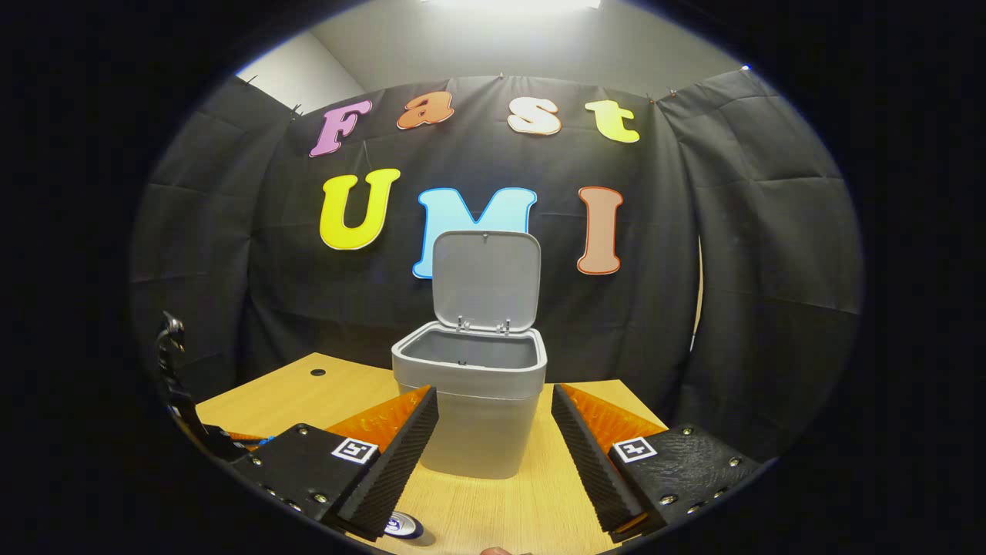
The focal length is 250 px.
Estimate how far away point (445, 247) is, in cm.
42.6
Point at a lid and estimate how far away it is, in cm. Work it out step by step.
Position in the image: (484, 260)
Edge pixels: (433, 279), (538, 281)
Size in pixels = √((538 - 433)² + (281 - 279)²) = 105 px
Actual size ≈ 19.2 cm
Depth = focal length × actual size / size in pixels = 250 × 19.2 / 105 = 45.7 cm
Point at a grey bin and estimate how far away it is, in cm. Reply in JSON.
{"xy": [477, 355], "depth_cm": 46.5}
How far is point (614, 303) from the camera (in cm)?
71.5
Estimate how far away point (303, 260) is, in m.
0.67
